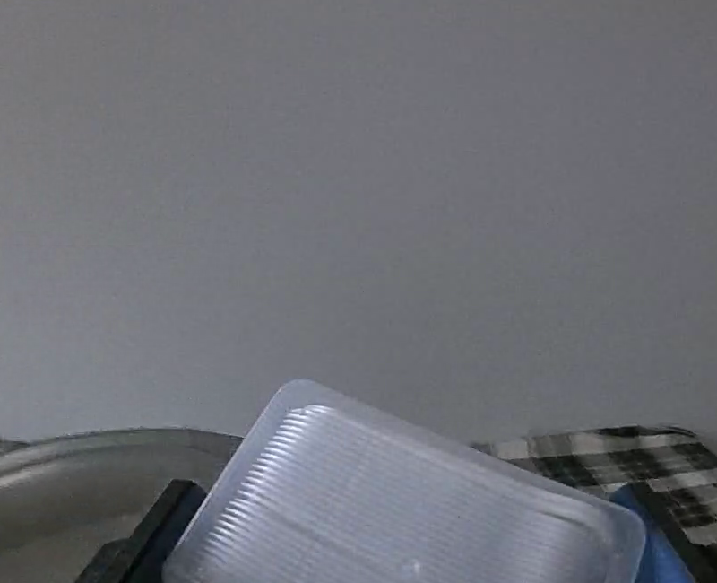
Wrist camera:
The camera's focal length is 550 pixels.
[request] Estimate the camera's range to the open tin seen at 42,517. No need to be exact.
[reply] Somewhere near 254 mm.
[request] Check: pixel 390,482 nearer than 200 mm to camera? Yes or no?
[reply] Yes
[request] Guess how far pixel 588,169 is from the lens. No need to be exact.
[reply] Looks like 370 mm.
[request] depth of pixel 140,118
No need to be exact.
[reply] It's roughly 338 mm from the lens.
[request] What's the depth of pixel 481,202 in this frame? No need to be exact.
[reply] 370 mm.
